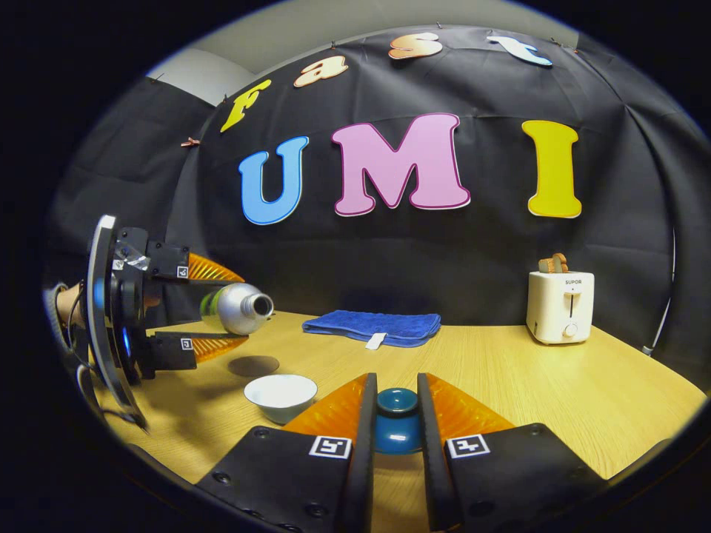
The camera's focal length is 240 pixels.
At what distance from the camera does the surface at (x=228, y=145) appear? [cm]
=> 91.0 centimeters
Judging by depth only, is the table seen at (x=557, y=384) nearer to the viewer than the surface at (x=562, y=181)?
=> yep
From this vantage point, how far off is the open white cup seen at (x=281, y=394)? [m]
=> 0.224 meters
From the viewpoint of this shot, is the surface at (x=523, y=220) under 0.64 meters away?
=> yep
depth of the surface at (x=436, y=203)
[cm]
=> 55.7 centimeters
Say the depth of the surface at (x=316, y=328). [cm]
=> 64.8 centimeters
